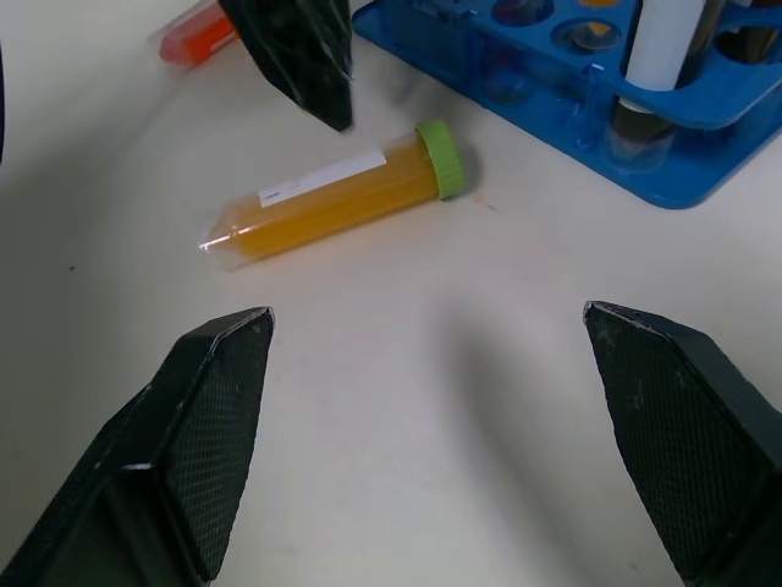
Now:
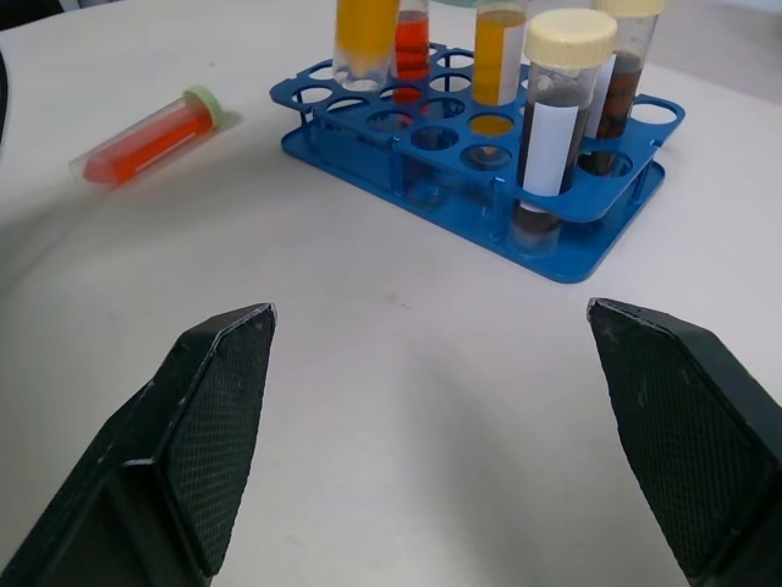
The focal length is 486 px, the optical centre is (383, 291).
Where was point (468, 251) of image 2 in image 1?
[550, 159]
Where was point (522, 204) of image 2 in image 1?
[622, 101]
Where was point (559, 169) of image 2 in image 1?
[677, 54]
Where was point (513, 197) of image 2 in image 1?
[613, 91]
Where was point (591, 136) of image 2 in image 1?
[744, 4]
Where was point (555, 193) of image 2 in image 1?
[669, 88]
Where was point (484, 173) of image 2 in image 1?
[581, 57]
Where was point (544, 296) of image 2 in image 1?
[635, 223]
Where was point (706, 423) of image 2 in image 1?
on the gripper
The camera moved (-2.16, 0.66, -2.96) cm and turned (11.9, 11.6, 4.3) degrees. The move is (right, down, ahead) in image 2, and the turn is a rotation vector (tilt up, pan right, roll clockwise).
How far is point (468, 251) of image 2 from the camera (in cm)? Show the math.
Same point in image 1: (550, 159)
Lens distortion: small
With the camera's turn undone = (550, 159) rotated by (-11.9, -11.6, -4.3) degrees = (436, 259)
Shift in x = 436 - 468 = -32 px
Pixels from centre = 436 - 383 = 53 px
Depth = (focal length * move right - pixels from centre * move ahead) / shift = (486 * (-2.16) - 53 * (-2.96)) / (-32) = (-1049.76 - (-156.88)) / (-32) = -892.88 / (-32) = 27.9 cm
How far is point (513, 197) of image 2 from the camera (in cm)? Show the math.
Same point in image 1: (613, 91)
Lens distortion: small
With the camera's turn undone = (613, 91) rotated by (-11.9, -11.6, -4.3) degrees = (482, 199)
Shift in x = 482 - 513 = -31 px
Pixels from centre = 482 - 383 = 99 px
Depth = (focal length * move right - pixels from centre * move ahead) / shift = (486 * (-2.16) - 99 * (-2.96)) / (-31) = (-1049.76 - (-293.04)) / (-31) = -756.72 / (-31) = 24.4 cm
